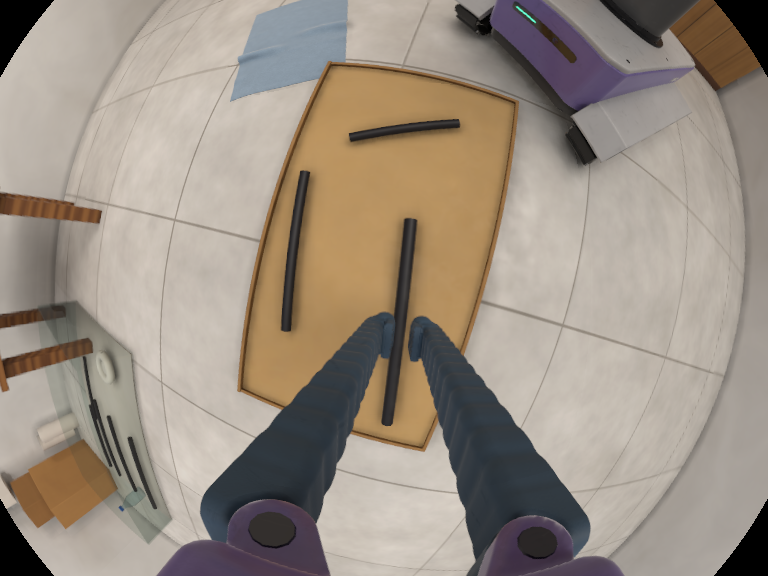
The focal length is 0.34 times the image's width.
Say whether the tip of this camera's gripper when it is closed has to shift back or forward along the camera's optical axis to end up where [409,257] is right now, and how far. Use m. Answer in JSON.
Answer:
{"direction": "forward", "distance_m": 0.111}

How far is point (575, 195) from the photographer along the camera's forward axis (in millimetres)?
418

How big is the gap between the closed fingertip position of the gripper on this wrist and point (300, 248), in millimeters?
252

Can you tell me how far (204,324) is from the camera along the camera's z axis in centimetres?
49.6

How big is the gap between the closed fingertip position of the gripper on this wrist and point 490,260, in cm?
21.7

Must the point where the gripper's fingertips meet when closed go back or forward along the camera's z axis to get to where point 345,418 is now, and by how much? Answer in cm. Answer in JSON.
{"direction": "back", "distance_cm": 19.7}

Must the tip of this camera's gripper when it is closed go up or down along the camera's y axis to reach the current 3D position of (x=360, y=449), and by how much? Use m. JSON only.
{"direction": "down", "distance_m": 0.288}

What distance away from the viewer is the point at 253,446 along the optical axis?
2.39 inches

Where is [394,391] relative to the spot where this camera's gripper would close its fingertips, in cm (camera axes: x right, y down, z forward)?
(-0.2, 12.1, 12.8)

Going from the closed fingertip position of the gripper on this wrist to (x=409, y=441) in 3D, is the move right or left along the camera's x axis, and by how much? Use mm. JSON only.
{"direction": "right", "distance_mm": 29}

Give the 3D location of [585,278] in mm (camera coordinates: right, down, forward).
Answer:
(410, -19, 428)

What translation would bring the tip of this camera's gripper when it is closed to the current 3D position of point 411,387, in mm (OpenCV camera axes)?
(28, 122, 146)

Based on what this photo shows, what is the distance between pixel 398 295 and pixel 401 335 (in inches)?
2.54

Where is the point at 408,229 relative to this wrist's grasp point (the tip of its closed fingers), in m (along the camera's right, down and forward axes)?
(0.018, -0.146, 0.107)

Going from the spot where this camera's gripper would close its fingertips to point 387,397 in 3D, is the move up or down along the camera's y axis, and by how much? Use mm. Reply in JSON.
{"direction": "down", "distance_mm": 134}

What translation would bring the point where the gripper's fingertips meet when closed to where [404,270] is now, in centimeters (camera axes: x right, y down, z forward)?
(1.2, -8.2, 11.2)

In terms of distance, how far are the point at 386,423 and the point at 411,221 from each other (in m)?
0.349

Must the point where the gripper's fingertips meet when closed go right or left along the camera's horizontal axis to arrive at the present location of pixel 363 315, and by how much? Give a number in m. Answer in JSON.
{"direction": "left", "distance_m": 0.055}

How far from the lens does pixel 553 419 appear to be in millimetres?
451
